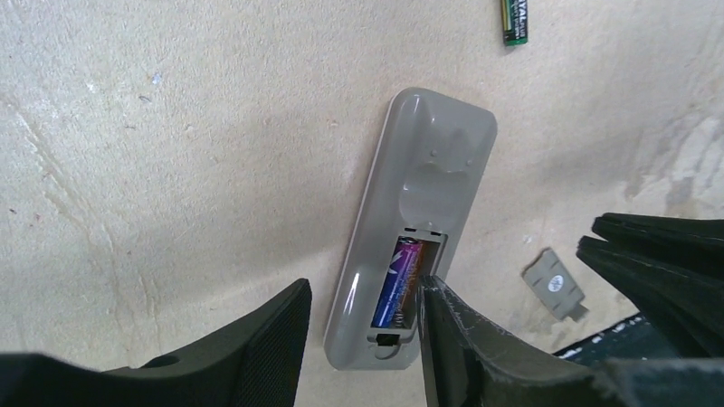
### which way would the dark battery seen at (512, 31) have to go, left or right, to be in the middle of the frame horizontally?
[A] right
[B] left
[B] left

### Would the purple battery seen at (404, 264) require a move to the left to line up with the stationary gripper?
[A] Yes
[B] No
[A] Yes

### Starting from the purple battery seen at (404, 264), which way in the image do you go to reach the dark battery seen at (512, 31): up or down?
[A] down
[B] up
[B] up

